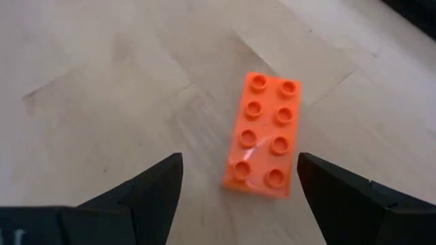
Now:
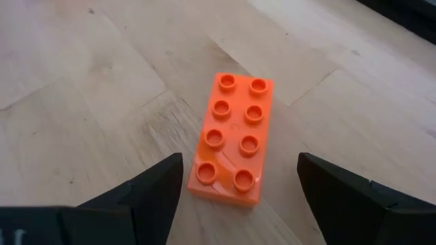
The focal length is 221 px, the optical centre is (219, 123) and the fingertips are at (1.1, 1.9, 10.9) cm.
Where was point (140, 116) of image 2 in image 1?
[167, 109]
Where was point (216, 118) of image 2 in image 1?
[249, 118]
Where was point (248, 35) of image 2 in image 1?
[272, 30]
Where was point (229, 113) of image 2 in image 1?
[261, 114]
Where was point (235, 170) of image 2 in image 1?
[267, 169]
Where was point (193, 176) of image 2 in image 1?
[226, 174]
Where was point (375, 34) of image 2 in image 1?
[392, 34]
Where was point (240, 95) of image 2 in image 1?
[271, 96]
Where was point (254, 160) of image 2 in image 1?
[284, 159]
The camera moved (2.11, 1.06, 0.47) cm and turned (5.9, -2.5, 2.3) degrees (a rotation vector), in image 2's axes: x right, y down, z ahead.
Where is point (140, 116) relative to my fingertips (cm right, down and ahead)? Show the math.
In image 1: (167, 109)
Lens distortion: small
Corrected for the turn = (167, 109) rotated by (-5.9, 2.5, -2.3) degrees = (177, 134)
Parallax in x = 177 - 140 = 37 px
Pixels from centre = 177 - 219 = -42 px
Depth = (focal length * move right - pixels from centre * move ahead) / parallax = (221 * 2.11 - (-42) * 0.47) / 37 = (466.31 - (-19.74)) / 37 = 486.05 / 37 = 13.1 cm
Right of the camera = (x - centre x) * depth / focal length = (140 - 219) * 13.1 / 221 = -4.7 cm
Down from the camera = (y - centre y) * depth / focal length = (116 - 123) * 13.1 / 221 = -0.4 cm
Offset = (right, down, depth) - fingertips = (-4.7, -0.4, 13.1) - (1.1, 1.9, 10.9) = (-5.8, -2.3, 2.2) cm
Between the fingers? no
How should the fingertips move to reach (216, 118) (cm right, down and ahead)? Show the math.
In image 1: (249, 118)
Lens distortion: small
Corrected for the turn = (249, 118) rotated by (-5.9, 2.5, -2.3) degrees = (259, 139)
Parallax in x = 259 - 216 = 43 px
Pixels from centre = 259 - 219 = 40 px
Depth = (focal length * move right - pixels from centre * move ahead) / parallax = (221 * 2.11 - 40 * 0.47) / 43 = (466.31 - 18.8) / 43 = 447.51 / 43 = 10.4 cm
Right of the camera = (x - centre x) * depth / focal length = (216 - 219) * 10.4 / 221 = -0.1 cm
Down from the camera = (y - centre y) * depth / focal length = (118 - 123) * 10.4 / 221 = -0.2 cm
Offset = (right, down, depth) - fingertips = (-0.1, -0.2, 10.4) - (1.1, 1.9, 10.9) = (-1.2, -2.1, -0.5) cm
Between the fingers? no
